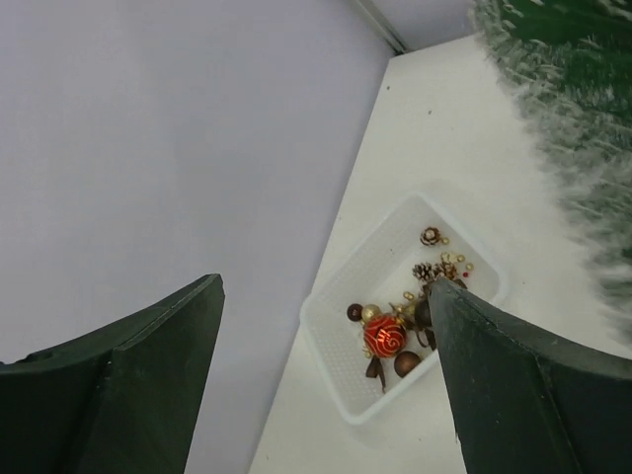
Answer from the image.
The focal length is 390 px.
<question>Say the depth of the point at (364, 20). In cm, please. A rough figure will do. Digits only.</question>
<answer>96</answer>
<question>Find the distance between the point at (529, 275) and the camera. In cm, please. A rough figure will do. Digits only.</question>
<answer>60</answer>
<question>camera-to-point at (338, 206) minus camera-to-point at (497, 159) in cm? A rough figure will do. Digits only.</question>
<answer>27</answer>
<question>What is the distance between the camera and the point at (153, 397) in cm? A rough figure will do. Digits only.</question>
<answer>9</answer>
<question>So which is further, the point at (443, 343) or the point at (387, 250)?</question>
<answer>point at (387, 250)</answer>
